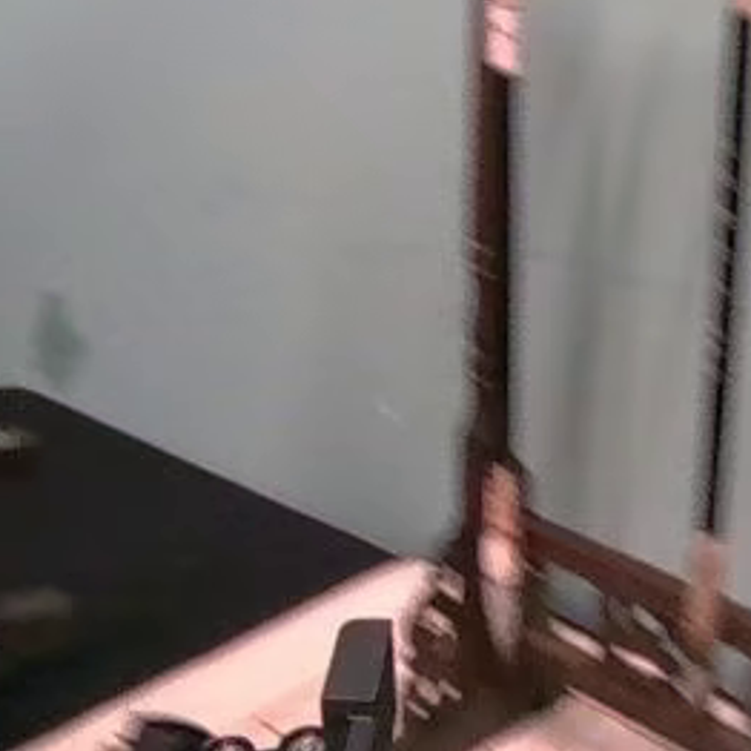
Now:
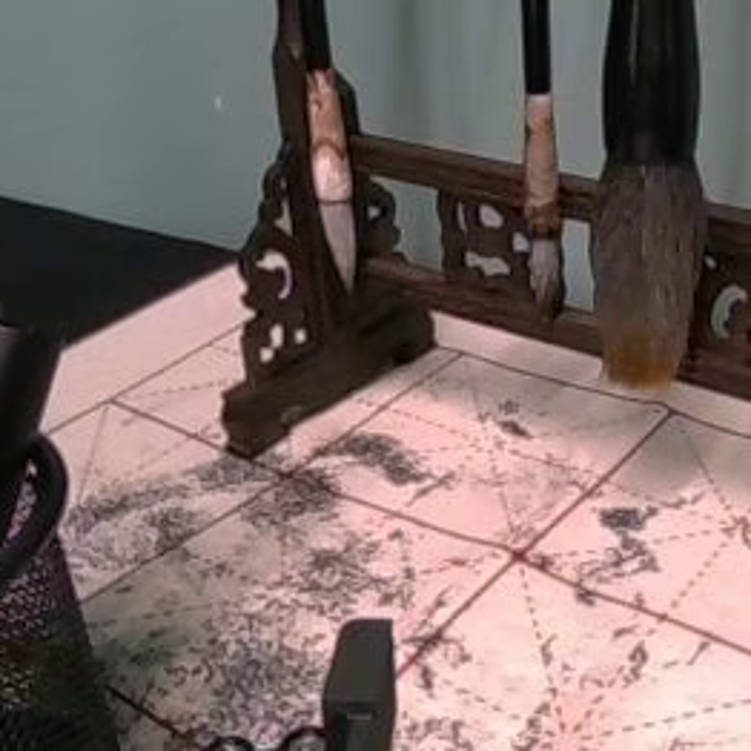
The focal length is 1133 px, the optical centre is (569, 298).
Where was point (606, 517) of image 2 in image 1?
out of view
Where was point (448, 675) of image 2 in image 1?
out of view
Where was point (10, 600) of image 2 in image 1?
out of view
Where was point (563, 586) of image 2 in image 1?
out of view
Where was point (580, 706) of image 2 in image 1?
out of view
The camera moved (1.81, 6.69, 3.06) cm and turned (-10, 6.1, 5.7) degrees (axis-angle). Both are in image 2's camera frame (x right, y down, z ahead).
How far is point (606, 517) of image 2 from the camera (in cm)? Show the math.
Same point in image 1: out of view, so can't triangulate
Depth ≈ 36.4 cm
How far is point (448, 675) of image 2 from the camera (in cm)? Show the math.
Same point in image 1: out of view, so can't triangulate
Depth ≈ 30.3 cm
